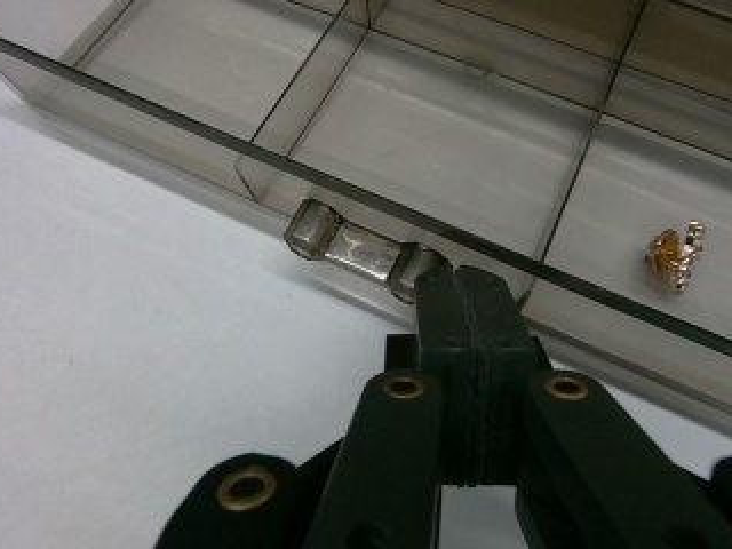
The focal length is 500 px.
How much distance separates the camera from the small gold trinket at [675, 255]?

Around 11.7 cm.

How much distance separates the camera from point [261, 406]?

Around 11.4 cm.

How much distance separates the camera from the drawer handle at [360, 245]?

Around 9.8 cm.

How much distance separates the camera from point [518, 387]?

Around 7.4 cm.

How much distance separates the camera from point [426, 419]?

Around 6.4 cm.

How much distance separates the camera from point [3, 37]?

Around 16.1 cm.

